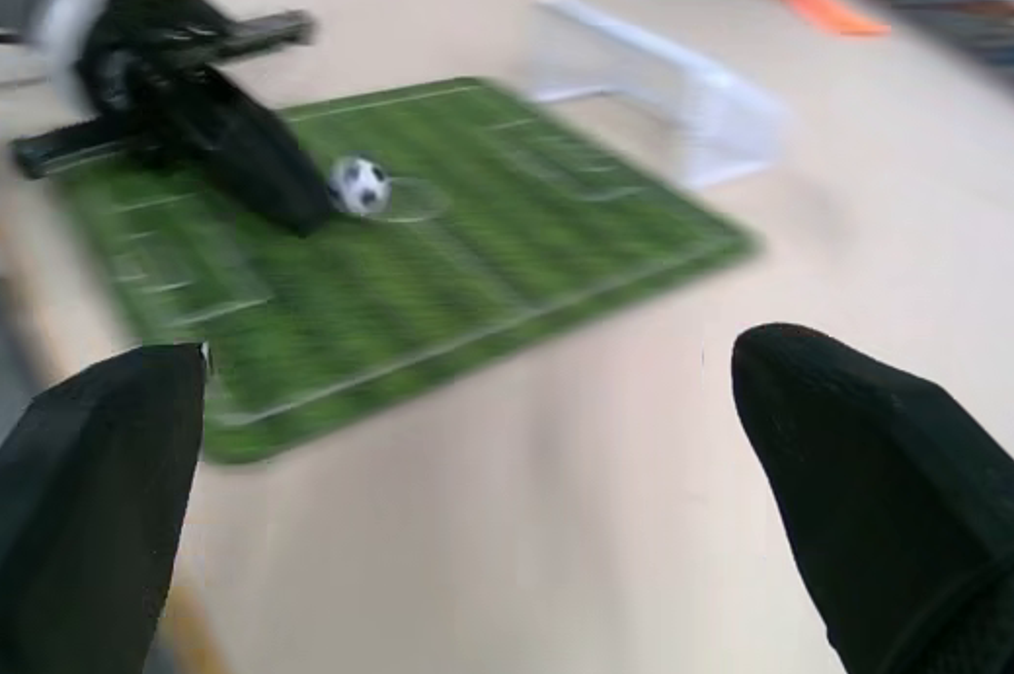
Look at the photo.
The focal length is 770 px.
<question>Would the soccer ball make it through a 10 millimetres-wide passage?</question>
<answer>No</answer>
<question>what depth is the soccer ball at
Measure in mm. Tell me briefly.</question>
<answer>Roughly 281 millimetres.</answer>
